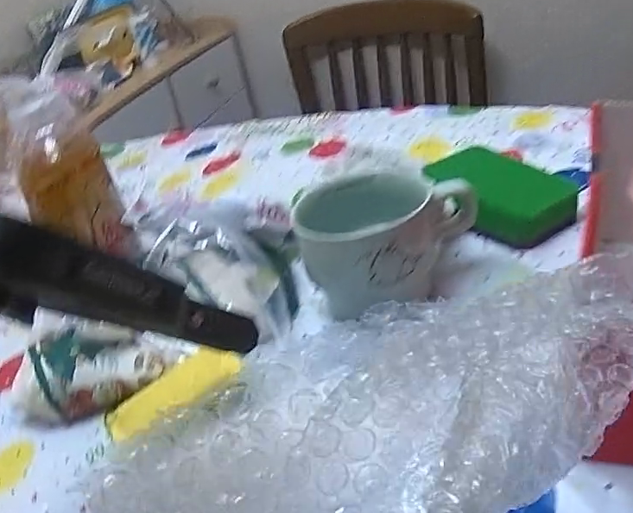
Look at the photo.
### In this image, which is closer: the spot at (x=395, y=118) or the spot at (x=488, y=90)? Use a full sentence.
Between the spot at (x=395, y=118) and the spot at (x=488, y=90), the one more in the foreground is the spot at (x=395, y=118).

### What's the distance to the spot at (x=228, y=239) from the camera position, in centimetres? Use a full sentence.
The spot at (x=228, y=239) has a depth from the camera of 40.1 centimetres.

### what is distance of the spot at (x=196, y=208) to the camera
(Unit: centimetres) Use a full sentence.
The spot at (x=196, y=208) is at a depth of 45.7 centimetres.

